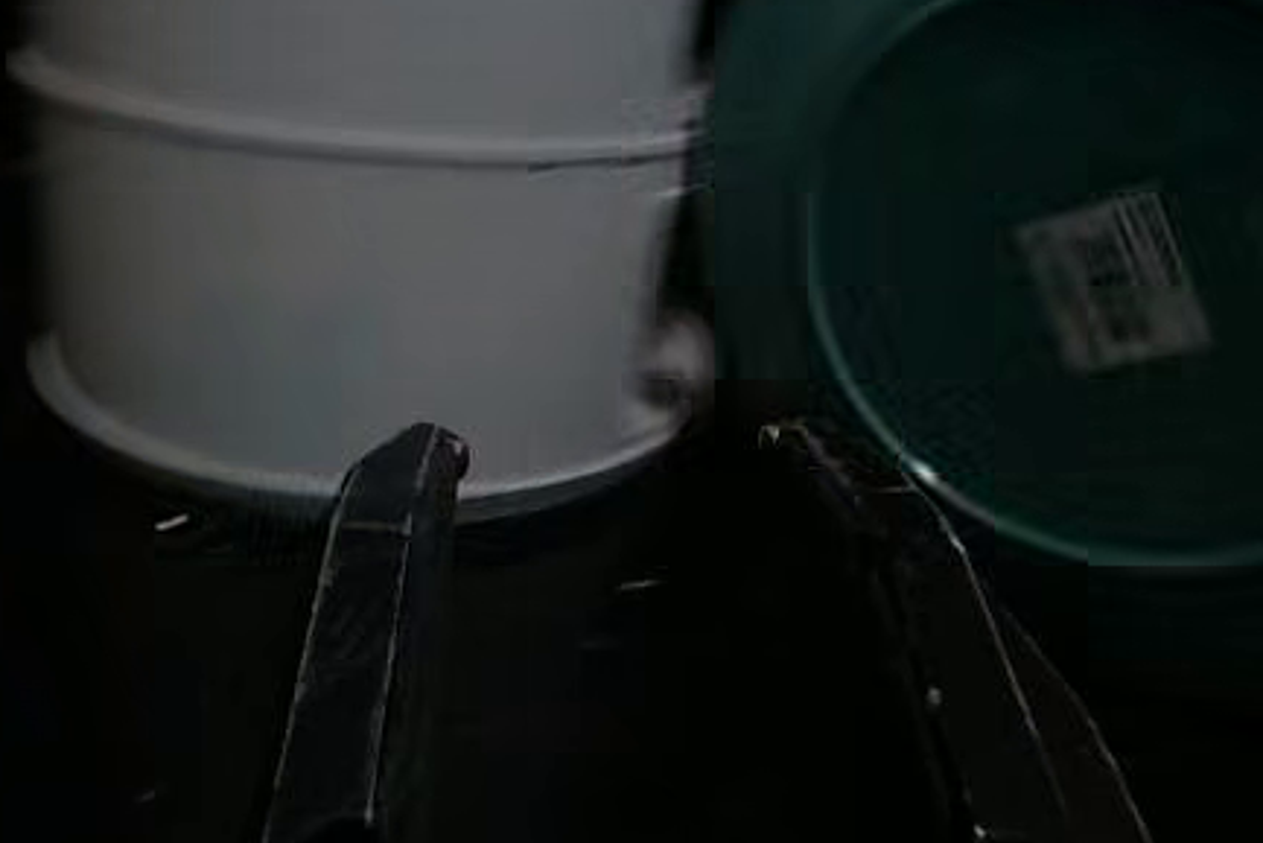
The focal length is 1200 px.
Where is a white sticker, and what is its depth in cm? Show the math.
Location: (1118, 278)
Edge pixels: (1083, 205), (1141, 364)
Size in the image = √((1141 − 1083)² + (364 − 205)²) = 169 px
Real size ≈ 3.6 cm
Depth = focal length × real size / size in the image = 1200 × 3.6 / 169 = 25.6 cm
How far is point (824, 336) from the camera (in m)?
0.294
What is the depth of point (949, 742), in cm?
7.1
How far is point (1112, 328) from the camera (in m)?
0.258
